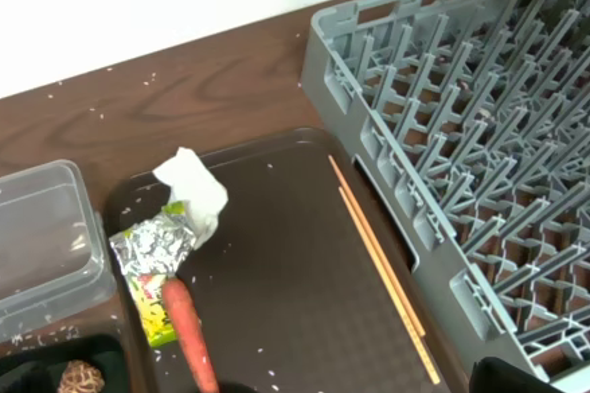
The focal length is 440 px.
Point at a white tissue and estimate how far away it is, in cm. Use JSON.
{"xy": [183, 172], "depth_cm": 52.4}
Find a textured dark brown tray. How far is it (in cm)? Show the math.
Location: (303, 323)
Edge pixels: (216, 368), (406, 273)
Apparent span = √((406 - 216)² + (368 - 273)²) = 212 px
Real span ≈ 22.8 cm
Distance from the camera = focal length · real span / apparent span = 440 · 22.8 / 212 = 47.3 cm
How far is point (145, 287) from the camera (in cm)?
45.7
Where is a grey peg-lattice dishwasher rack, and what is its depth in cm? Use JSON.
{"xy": [511, 133], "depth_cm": 55.3}
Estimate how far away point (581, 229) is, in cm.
48.7
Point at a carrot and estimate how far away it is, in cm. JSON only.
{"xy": [174, 292], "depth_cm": 44.6}
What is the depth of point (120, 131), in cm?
57.8
